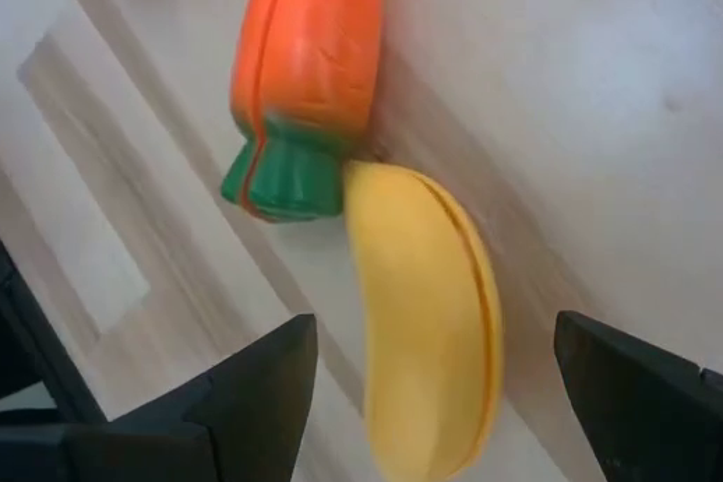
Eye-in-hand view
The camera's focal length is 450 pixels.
**Question:** From the fingertips, how far forward (along the gripper axis) is the orange carrot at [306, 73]? Answer in millimetres. Digits only.
**Answer:** 22

**Question:** sideways and vertical correction to aim the gripper at the orange carrot? Answer in millimetres. Digits only. Count right and up as positive.
**Answer:** -32, +58

**Question:** What is the Euclidean distance from the gripper fingertips to the small yellow toy banana? Answer in millimetres. Digits only.
**Answer:** 4

